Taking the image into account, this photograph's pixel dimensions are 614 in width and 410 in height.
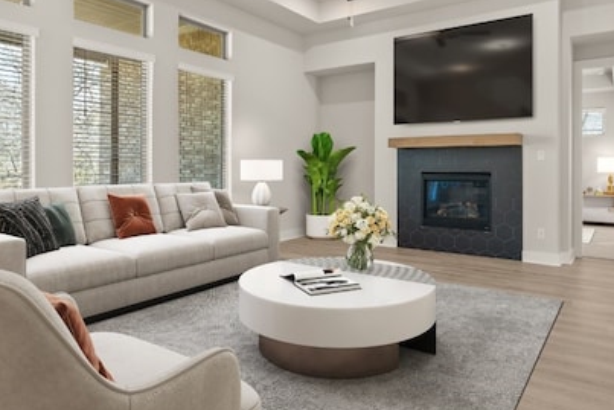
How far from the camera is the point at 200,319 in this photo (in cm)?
339

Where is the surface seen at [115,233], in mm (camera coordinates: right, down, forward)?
(-1613, 234, 4100)

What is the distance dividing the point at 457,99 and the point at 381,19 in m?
1.62

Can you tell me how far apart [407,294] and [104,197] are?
284cm

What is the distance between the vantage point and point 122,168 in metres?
4.91

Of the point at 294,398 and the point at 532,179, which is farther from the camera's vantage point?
the point at 532,179

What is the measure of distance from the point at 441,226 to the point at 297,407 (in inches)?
169

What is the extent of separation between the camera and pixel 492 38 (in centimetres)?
553

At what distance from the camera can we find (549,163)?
17.3 feet

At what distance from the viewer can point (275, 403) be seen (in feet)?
7.32

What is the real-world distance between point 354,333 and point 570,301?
2408mm

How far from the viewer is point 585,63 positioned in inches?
216

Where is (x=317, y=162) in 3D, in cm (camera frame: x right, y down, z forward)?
(16, -64, 704)

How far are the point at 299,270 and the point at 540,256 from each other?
349 cm

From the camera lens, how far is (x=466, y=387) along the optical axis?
237 centimetres

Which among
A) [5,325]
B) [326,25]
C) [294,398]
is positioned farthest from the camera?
[326,25]

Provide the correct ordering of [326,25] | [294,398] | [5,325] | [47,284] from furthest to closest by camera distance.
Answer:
[326,25], [47,284], [294,398], [5,325]

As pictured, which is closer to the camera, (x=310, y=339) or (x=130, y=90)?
(x=310, y=339)

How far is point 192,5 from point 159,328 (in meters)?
3.81

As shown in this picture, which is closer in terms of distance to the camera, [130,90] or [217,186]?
[130,90]

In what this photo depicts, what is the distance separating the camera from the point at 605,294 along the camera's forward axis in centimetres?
404

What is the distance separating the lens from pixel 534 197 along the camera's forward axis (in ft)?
17.7

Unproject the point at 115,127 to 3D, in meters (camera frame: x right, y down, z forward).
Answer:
(-1.92, -0.79, 4.80)
